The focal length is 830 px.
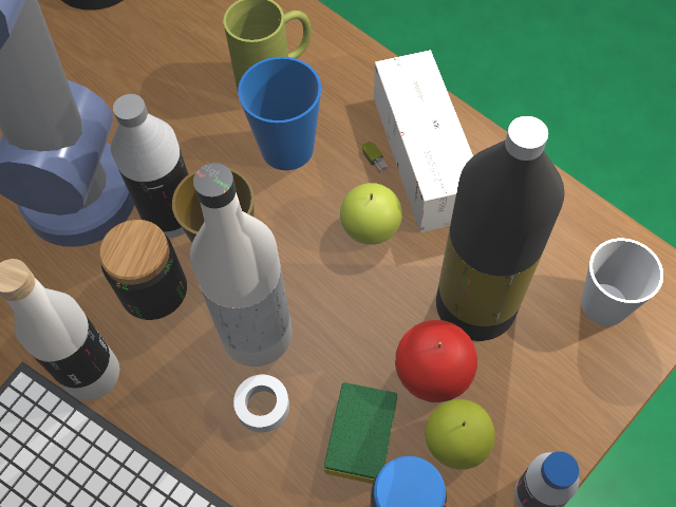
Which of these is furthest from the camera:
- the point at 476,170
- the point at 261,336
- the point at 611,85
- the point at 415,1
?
the point at 415,1

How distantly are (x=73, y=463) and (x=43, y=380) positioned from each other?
97 millimetres

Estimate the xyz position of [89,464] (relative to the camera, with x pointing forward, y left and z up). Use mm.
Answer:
(810, 243, -206)

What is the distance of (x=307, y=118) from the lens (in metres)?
0.897

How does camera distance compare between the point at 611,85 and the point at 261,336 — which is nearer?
the point at 261,336

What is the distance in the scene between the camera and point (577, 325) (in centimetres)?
88.4

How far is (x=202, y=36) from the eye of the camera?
1.087 metres

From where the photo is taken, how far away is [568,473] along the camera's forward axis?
0.708 meters

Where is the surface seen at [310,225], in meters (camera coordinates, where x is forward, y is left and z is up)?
(0.949, 0.032, 0.032)

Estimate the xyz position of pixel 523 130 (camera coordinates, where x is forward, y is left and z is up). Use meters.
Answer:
(0.625, -0.140, 0.093)

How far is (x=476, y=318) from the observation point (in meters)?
0.828

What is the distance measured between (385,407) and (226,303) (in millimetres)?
200

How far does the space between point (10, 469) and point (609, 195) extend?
4.123 ft

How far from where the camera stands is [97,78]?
105.7cm

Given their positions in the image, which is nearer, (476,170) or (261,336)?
(476,170)

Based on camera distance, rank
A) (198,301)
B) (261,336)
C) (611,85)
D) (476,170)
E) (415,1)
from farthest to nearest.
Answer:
(415,1)
(611,85)
(198,301)
(261,336)
(476,170)

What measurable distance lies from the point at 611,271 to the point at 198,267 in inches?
17.54

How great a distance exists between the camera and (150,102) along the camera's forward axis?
3.403 ft

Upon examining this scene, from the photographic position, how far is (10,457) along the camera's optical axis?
0.814 metres

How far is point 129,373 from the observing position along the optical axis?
87.1cm

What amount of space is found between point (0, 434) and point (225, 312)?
0.277m

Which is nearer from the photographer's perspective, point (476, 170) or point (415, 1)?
point (476, 170)

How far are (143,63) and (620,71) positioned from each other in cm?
115.1
